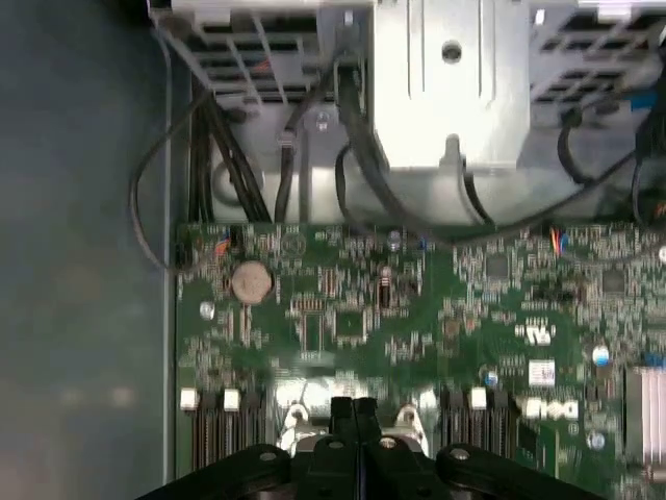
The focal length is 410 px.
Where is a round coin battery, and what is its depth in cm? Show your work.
Location: (251, 282)
Edge pixels: (236, 296), (266, 267)
Size in the image = √((266 − 236)² + (296 − 267)²) = 42 px
Real size ≈ 2.1 cm
Distance from the camera = focal length × real size ÷ size in the image = 410 × 2.1 ÷ 42 = 20.5 cm
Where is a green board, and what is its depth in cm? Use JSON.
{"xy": [343, 314], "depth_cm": 20.8}
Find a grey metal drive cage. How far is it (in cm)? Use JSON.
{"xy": [447, 94], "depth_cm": 12.7}
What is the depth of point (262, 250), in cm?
21.0
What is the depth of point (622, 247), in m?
0.20
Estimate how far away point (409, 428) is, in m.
0.20
